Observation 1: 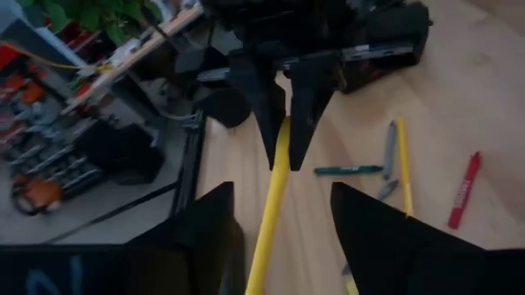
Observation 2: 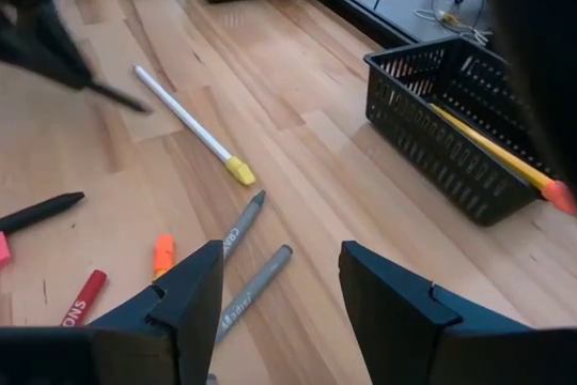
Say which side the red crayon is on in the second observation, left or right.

left

